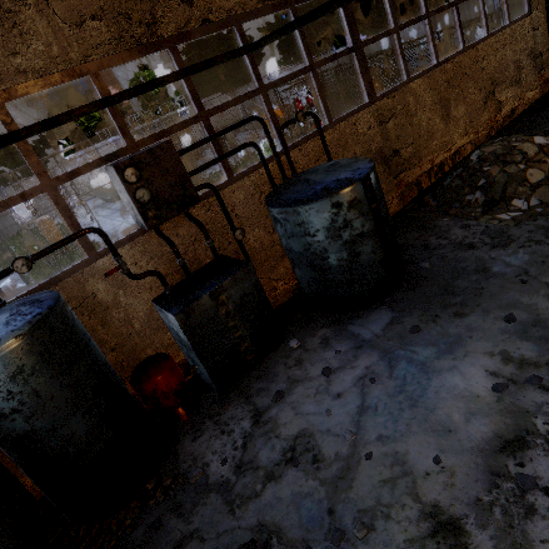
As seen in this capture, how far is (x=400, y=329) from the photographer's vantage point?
6.16 metres

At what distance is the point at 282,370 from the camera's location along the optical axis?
6434mm

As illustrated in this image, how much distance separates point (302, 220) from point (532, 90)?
11460 mm

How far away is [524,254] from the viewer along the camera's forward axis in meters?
6.48

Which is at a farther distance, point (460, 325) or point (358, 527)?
point (460, 325)

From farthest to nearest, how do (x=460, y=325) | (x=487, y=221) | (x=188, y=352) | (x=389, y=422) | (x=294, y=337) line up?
1. (x=487, y=221)
2. (x=294, y=337)
3. (x=188, y=352)
4. (x=460, y=325)
5. (x=389, y=422)

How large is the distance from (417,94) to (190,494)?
936 cm

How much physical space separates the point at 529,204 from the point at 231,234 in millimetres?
5776

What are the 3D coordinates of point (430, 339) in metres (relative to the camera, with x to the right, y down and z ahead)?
(2.23, 0.89, 5.75)

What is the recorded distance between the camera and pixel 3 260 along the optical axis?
2369cm

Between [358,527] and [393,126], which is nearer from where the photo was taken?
[358,527]

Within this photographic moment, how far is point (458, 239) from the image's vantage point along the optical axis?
24.9ft

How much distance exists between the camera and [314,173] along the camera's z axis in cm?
727

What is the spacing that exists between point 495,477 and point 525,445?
46 cm

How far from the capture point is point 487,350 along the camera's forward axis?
5211mm

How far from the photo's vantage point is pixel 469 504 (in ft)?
12.7

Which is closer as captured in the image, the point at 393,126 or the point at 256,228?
the point at 256,228

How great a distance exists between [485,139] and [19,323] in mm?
12234

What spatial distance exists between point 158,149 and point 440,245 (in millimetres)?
5425

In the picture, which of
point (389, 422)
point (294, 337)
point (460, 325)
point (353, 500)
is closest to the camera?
point (353, 500)

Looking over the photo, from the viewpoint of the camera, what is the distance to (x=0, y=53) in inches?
190

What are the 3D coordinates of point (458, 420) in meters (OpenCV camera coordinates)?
(2.06, 1.60, 4.59)

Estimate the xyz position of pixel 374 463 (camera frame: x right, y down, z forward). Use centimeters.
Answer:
(110, 204, 458)
